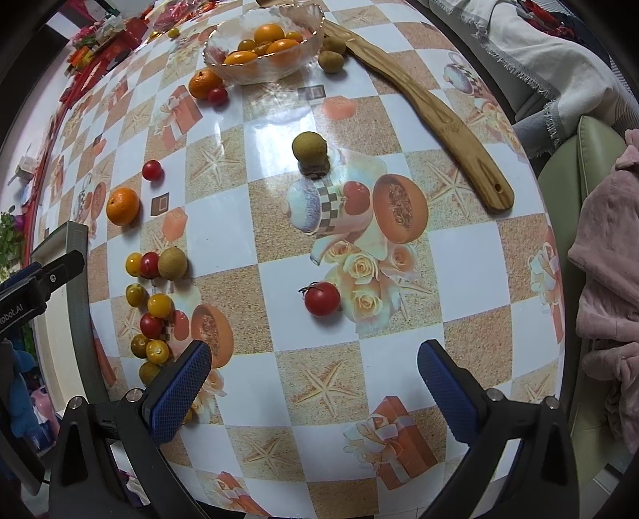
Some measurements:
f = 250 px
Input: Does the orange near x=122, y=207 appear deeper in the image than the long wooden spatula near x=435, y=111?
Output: yes
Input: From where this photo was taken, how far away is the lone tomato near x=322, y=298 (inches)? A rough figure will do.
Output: around 6in
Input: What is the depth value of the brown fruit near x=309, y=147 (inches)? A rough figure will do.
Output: around 6in
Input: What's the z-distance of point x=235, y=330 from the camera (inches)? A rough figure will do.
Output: around 7in
